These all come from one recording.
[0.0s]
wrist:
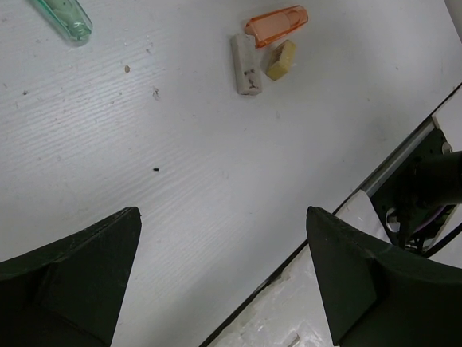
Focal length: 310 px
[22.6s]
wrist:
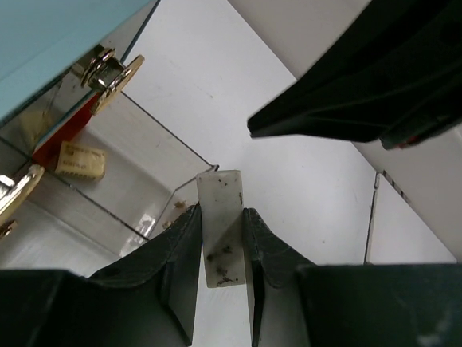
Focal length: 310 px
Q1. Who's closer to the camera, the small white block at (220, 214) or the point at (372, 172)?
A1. the small white block at (220, 214)

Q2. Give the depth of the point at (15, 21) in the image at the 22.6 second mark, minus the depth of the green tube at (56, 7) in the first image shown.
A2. -10.8 centimetres

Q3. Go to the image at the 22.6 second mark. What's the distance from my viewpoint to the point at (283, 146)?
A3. about 41.7 centimetres

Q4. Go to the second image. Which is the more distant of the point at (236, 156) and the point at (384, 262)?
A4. the point at (384, 262)

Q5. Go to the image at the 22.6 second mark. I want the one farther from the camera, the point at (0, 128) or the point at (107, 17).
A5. the point at (107, 17)

